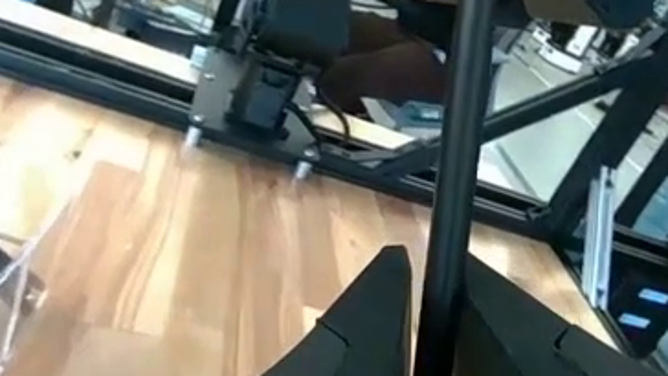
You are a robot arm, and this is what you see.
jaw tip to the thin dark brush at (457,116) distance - 3.4 cm.
